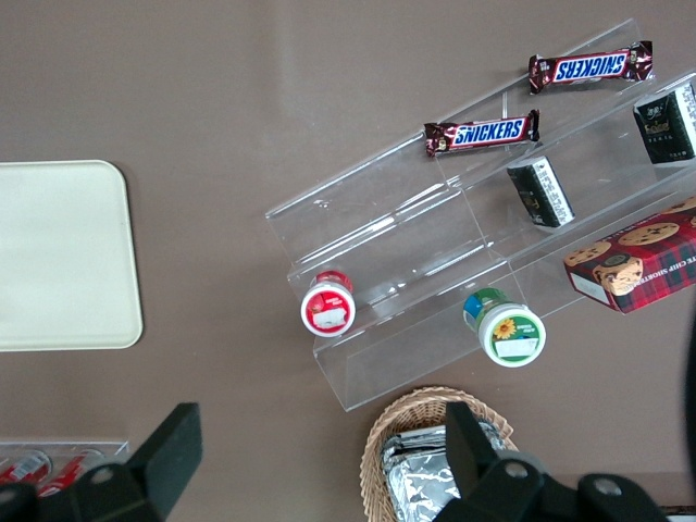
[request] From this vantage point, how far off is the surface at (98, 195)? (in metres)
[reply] 0.563 metres
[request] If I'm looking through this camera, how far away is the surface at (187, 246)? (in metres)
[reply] 0.573 metres
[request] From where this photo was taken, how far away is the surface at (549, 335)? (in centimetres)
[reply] 58.9 centimetres
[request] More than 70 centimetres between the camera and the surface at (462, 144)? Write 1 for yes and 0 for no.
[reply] 0
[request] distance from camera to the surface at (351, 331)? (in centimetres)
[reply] 51.8 centimetres
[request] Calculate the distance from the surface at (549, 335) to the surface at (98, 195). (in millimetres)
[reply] 626 millimetres
